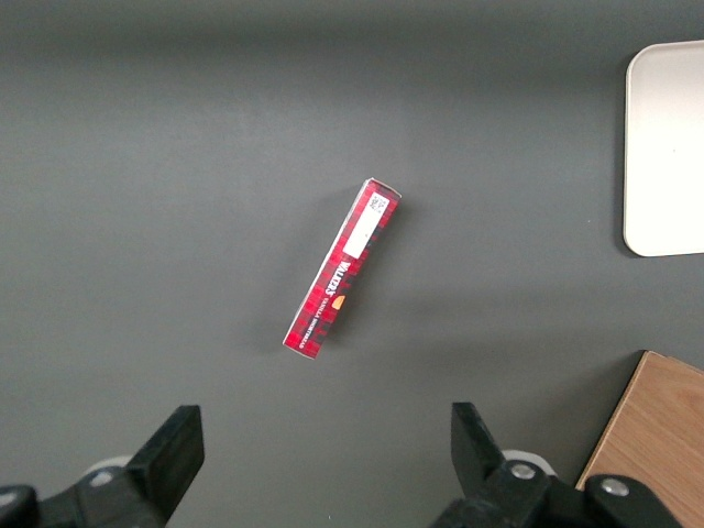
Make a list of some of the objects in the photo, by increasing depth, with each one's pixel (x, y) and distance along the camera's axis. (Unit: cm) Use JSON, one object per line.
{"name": "red plaid box", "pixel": [376, 201], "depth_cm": 46.4}
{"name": "wooden board", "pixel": [655, 435], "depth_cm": 52.0}
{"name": "white tray", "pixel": [663, 200], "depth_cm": 54.9}

